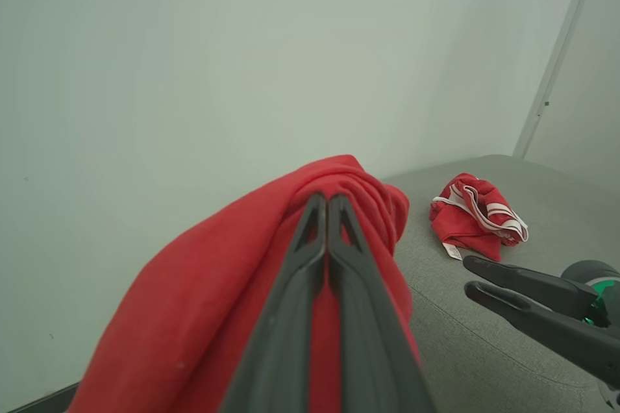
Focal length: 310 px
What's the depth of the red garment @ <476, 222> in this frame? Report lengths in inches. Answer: Approx. 20.8in.
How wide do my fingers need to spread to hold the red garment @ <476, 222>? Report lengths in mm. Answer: Approx. 114mm.
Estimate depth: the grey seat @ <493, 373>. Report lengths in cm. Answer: Approx. 38.1cm.
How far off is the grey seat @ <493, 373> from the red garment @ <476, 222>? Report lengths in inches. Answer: Approx. 9.2in.
